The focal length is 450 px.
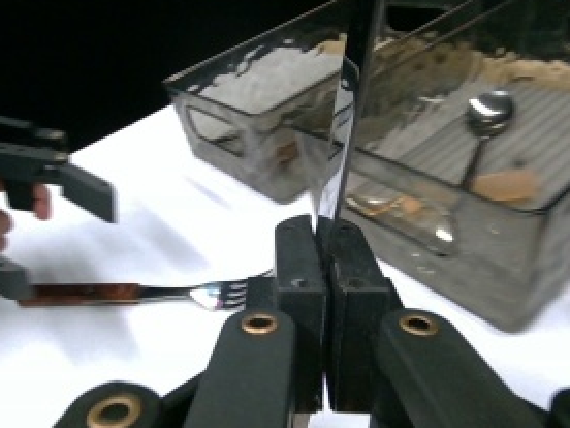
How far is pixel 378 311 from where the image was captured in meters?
0.076

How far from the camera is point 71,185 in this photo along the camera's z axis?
259 millimetres

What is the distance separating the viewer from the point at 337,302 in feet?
0.255

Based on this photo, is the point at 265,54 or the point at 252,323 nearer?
the point at 252,323

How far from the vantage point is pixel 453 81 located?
0.362 meters

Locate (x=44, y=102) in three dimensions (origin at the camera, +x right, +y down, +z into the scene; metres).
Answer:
(-0.560, -0.260, 1.022)

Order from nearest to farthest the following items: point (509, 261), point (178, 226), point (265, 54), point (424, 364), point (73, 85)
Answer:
1. point (424, 364)
2. point (509, 261)
3. point (178, 226)
4. point (265, 54)
5. point (73, 85)

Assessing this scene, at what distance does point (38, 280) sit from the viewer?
34.1 centimetres

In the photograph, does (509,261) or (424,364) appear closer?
(424,364)

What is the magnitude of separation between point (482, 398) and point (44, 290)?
33.2cm

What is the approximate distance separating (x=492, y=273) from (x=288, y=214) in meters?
0.160

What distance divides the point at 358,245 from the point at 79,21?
1133mm

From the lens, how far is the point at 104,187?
0.832 ft

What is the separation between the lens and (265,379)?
5.7cm

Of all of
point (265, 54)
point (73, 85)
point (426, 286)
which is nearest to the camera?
point (426, 286)

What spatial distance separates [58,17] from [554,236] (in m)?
1.098

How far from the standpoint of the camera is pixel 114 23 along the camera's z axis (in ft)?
3.482

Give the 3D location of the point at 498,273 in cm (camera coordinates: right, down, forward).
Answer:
(9.5, 2.7, 20.4)

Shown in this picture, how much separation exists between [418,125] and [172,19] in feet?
3.229

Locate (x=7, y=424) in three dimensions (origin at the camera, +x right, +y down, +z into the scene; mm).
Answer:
(-155, 118, 242)

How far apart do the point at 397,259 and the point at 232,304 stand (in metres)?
0.102

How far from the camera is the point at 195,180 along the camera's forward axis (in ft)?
1.323
